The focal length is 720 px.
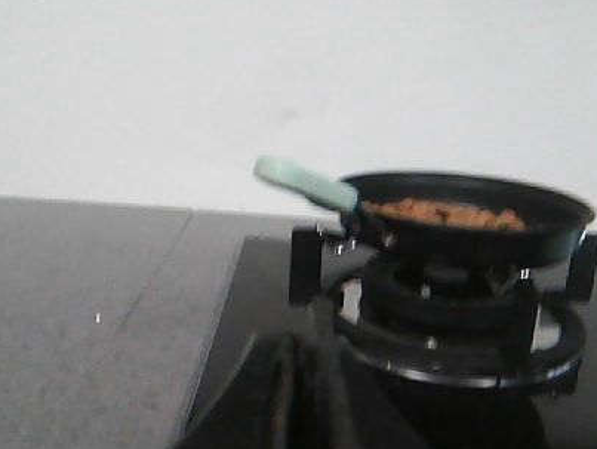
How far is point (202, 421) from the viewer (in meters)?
0.093

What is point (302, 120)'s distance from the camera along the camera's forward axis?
28.93 inches

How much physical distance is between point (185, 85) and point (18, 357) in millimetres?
379

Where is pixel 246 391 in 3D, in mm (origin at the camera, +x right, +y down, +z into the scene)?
(-7, 24, 103)

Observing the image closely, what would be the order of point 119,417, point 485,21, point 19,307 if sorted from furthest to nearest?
1. point 485,21
2. point 19,307
3. point 119,417

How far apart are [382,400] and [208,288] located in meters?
0.453

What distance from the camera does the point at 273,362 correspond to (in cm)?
11.3

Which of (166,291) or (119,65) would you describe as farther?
(119,65)

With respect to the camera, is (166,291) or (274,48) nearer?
(166,291)

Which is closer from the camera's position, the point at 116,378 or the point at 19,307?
the point at 116,378

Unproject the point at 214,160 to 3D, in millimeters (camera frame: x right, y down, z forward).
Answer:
(-87, -66, 748)

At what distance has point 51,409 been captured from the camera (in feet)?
1.205

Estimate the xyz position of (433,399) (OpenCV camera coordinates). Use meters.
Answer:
(0.072, 0.094, 0.390)

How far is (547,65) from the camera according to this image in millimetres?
713

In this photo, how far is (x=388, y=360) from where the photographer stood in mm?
417

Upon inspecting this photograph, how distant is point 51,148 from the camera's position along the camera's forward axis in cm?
74.7

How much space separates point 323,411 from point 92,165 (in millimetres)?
692

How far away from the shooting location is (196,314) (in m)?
0.493

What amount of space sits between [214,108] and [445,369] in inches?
16.44

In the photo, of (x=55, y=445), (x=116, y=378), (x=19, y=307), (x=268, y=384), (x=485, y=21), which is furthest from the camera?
(x=485, y=21)

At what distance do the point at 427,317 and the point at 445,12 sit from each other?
1.246 feet

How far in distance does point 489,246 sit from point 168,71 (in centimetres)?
43.7

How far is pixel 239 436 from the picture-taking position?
0.285 feet
